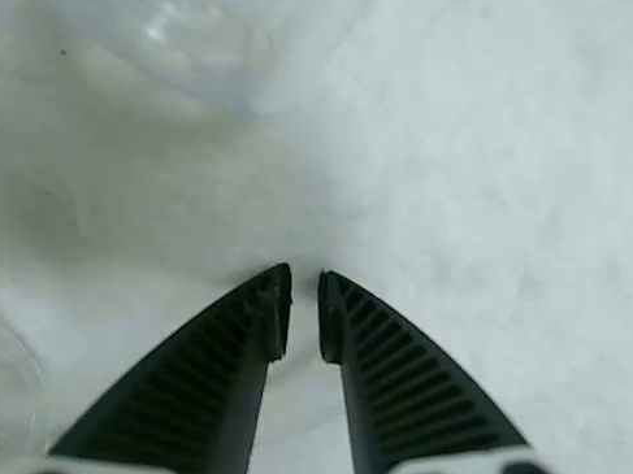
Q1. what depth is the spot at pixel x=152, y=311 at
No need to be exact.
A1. ~15 cm

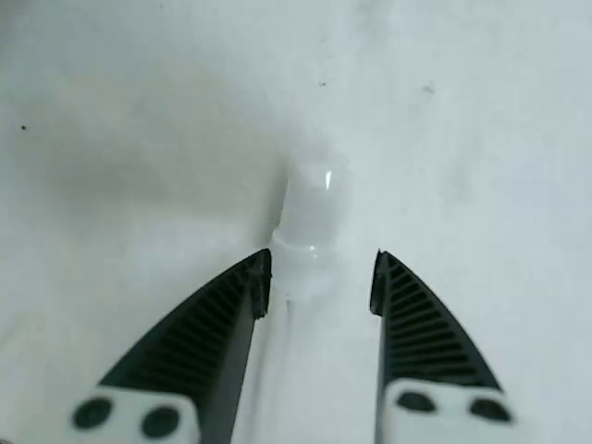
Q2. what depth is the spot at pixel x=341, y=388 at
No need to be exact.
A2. ~17 cm

